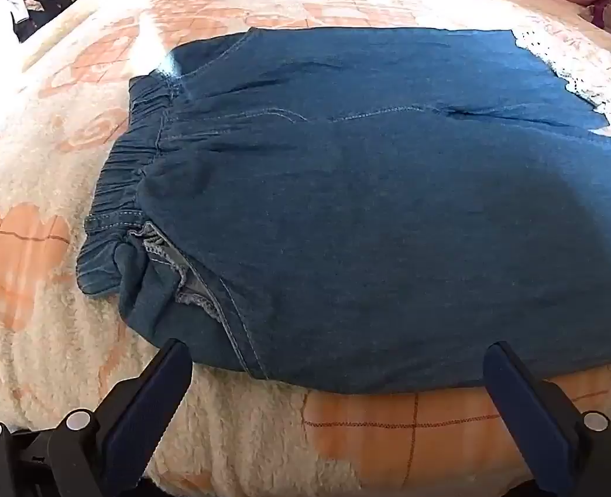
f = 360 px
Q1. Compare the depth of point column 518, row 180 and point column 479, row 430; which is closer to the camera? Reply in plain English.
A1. Of point column 518, row 180 and point column 479, row 430, the one in front from the camera's view is point column 479, row 430.

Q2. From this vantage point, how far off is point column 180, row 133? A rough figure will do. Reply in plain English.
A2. Judging by eye, point column 180, row 133 is 0.22 m from the camera.

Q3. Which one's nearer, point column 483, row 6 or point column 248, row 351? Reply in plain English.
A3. In the depth comparison of point column 483, row 6 and point column 248, row 351, the closer one is point column 248, row 351.

